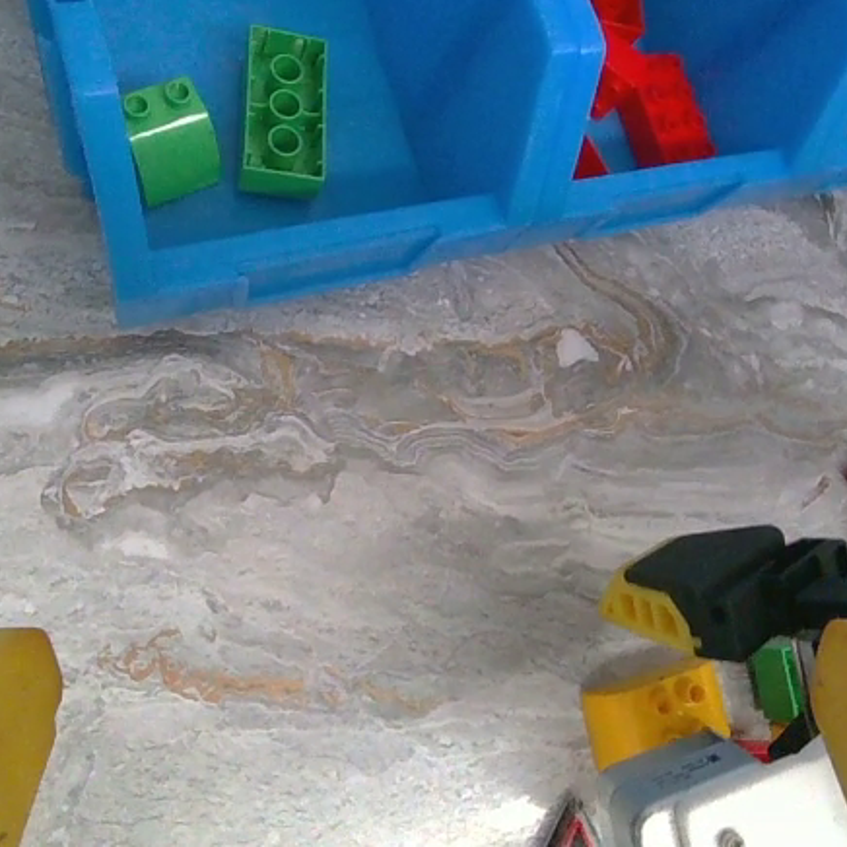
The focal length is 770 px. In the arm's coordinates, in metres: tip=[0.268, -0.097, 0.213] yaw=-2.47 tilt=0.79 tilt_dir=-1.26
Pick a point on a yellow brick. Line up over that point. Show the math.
Yellow brick: at (665, 706)
Spot straight below the gripper: (247, 623)
Offset right in the picture: about 0.163 m
Offset up in the picture: about -0.033 m
Picture right, in the arm's axes = (cos(yaw), sin(yaw)) = (cos(-2.47), sin(-2.47)) = (-0.783, -0.622)
Picture up, in the arm's axes = (-sin(yaw), cos(yaw)) = (0.622, -0.783)
Move = offset right * picture right + offset up * picture up = 0.163 * (-0.783, -0.622) + (-0.033) * (0.622, -0.783) = (-0.148, -0.076) m
Goal = tip + move = (0.268, -0.097) + (-0.148, -0.076) = (0.120, -0.173) m
Distance to move = sqrt((-0.148)^2 + (-0.076)^2) = 0.166 m
Lined up before the move (within 0.02 m)? 0.166 >= 0.02, so no
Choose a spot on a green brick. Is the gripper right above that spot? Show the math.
Green brick: at (284, 107)
Spot straight below the gripper: (247, 623)
Offset right in the picture: about -0.002 m
Offset up in the picture: about 0.201 m
Picture right, in the arm's axes = (cos(yaw), sin(yaw)) = (cos(-2.47), sin(-2.47)) = (-0.783, -0.622)
Picture up, in the arm's axes = (-sin(yaw), cos(yaw)) = (0.622, -0.783)
Move = offset right * picture right + offset up * picture up = -0.002 * (-0.783, -0.622) + 0.201 * (0.622, -0.783) = (0.127, -0.156) m
Goal = tip + move = (0.268, -0.097) + (0.127, -0.156) = (0.395, -0.253) m
Distance to move = sqrt(0.127^2 + (-0.156)^2) = 0.201 m
Lined up (within 0.02 m)? 0.201 >= 0.02, so no
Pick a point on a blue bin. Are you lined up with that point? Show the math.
Blue bin: at (457, 22)
Spot straight below the gripper: (247, 623)
Offset right in the picture: about 0.053 m
Offset up in the picture: about 0.213 m
Picture right, in the arm's axes = (cos(yaw), sin(yaw)) = (cos(-2.47), sin(-2.47)) = (-0.783, -0.622)
Picture up, in the arm's axes = (-sin(yaw), cos(yaw)) = (0.622, -0.783)
Move = offset right * picture right + offset up * picture up = 0.053 * (-0.783, -0.622) + 0.213 * (0.622, -0.783) = (0.091, -0.200) m
Goal = tip + move = (0.268, -0.097) + (0.091, -0.200) = (0.359, -0.297) m
Distance to move = sqrt(0.091^2 + (-0.200)^2) = 0.220 m
Lined up (within 0.02 m)? 0.220 >= 0.02, so no
